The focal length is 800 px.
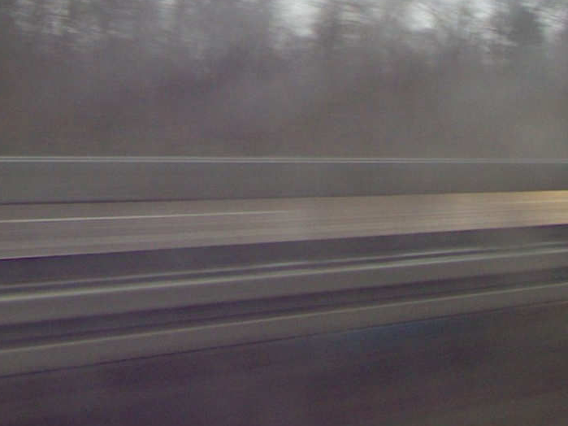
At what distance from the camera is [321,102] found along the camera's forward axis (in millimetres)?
43769

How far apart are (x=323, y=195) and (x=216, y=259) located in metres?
0.65

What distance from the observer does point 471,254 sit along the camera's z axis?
15.3 feet

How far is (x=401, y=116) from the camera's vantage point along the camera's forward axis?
4586cm

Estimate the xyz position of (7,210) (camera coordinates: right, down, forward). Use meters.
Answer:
(-1.18, -0.01, 3.32)

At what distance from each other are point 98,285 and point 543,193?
3.52 meters

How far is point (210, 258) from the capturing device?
4058mm

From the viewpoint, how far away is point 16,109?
29.9 meters

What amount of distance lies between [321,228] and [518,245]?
152cm

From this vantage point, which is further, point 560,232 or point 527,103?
point 527,103

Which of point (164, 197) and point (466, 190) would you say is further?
point (466, 190)

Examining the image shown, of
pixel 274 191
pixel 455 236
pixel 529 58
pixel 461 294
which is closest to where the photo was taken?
pixel 274 191

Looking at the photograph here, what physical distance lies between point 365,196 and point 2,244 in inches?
75.6

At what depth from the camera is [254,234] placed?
4623mm

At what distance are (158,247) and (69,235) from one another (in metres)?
0.57

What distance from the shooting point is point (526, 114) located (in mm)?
51301

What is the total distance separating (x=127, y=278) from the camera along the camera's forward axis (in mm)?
3651

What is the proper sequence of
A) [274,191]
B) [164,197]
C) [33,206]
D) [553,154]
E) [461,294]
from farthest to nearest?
[553,154], [461,294], [274,191], [164,197], [33,206]

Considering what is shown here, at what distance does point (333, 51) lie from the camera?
3594 centimetres

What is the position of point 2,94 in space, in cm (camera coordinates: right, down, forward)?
(-1118, -445, 3047)

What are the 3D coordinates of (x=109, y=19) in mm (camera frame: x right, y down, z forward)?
(-8187, -8708, 36370)

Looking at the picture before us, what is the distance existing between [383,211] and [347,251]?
397mm

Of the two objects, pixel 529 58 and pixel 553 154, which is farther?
pixel 529 58
